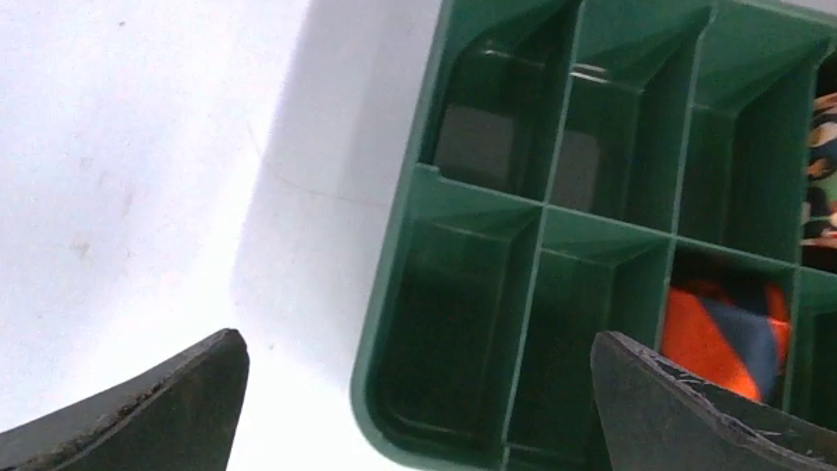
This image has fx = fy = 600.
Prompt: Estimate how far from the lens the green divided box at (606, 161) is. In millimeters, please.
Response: 346

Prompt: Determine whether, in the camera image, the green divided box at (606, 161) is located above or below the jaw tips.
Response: above

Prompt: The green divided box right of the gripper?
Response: yes

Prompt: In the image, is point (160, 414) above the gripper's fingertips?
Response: no

